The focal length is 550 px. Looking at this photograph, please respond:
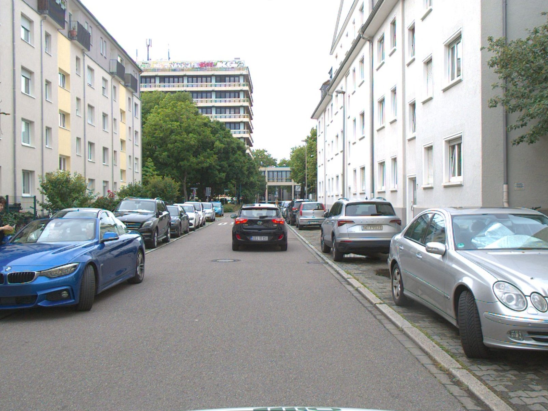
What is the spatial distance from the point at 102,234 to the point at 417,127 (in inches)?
627

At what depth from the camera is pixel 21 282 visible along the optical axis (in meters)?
7.43

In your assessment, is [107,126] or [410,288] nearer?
[410,288]

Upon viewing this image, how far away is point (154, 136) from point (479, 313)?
75.5 m

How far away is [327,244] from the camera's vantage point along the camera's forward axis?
1714 cm

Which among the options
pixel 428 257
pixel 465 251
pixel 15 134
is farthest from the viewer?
pixel 15 134

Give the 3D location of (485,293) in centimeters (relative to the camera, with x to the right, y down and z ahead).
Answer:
(199, 79, 523)

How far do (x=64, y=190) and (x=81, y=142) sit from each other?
511 inches

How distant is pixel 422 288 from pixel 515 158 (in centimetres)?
1009

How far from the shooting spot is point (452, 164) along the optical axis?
18898 millimetres

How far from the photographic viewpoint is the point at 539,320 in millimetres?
4854

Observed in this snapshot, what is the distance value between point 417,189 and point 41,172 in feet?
73.3

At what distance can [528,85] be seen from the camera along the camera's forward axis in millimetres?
13110

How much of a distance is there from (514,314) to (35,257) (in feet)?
20.3

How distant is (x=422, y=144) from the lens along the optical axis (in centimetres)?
2158

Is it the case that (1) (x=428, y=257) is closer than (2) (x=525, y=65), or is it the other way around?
(1) (x=428, y=257)

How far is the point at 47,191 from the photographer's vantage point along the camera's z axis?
93.9 feet

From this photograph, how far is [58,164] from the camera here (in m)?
35.6

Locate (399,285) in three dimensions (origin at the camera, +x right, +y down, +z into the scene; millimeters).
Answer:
(1925, 1174, 8511)

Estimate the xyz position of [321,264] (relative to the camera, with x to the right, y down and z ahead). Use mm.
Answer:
(1177, 1397, 13677)

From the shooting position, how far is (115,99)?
1980 inches

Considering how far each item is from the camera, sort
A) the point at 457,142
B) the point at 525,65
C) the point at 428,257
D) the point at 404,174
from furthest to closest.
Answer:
1. the point at 404,174
2. the point at 457,142
3. the point at 525,65
4. the point at 428,257

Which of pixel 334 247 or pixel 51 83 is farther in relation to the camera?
pixel 51 83
